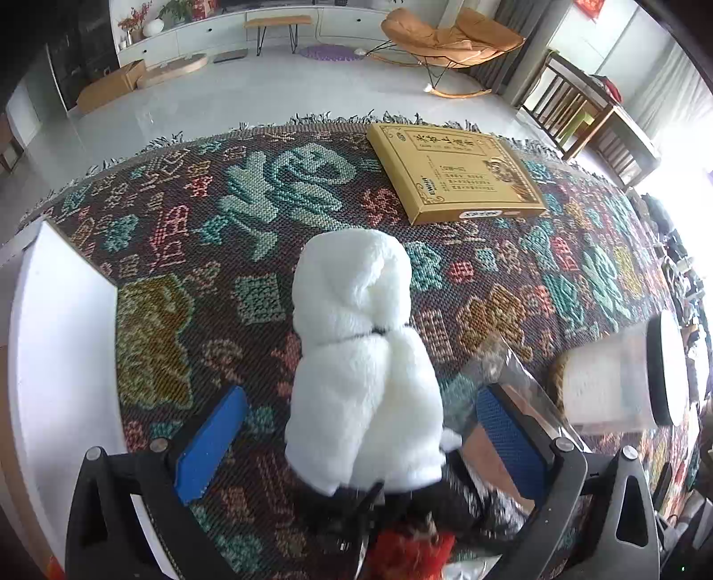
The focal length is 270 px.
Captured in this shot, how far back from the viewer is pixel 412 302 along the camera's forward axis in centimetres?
19.9

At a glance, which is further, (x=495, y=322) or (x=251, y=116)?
(x=251, y=116)

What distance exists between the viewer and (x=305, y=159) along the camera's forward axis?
22.9cm

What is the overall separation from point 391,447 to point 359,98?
161.2cm

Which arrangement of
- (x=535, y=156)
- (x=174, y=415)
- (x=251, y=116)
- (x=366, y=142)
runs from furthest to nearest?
(x=251, y=116)
(x=535, y=156)
(x=366, y=142)
(x=174, y=415)

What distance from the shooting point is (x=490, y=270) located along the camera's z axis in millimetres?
222

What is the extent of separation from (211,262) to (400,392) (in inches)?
6.39

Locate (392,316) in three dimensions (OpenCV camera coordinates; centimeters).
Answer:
(1.4, 0.5, 12.1)

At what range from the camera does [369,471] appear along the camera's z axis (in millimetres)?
96

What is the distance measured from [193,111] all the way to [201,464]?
66.73 inches

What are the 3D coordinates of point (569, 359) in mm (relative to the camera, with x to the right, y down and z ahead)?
(181, 46, 184)

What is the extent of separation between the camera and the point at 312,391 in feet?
0.36

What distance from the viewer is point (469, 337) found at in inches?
7.74

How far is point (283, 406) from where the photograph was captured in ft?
0.52

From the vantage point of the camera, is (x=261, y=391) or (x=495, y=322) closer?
(x=261, y=391)

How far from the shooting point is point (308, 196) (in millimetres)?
215

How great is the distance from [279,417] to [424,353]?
0.10 m

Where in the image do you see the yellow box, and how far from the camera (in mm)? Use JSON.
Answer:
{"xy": [454, 174], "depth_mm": 230}
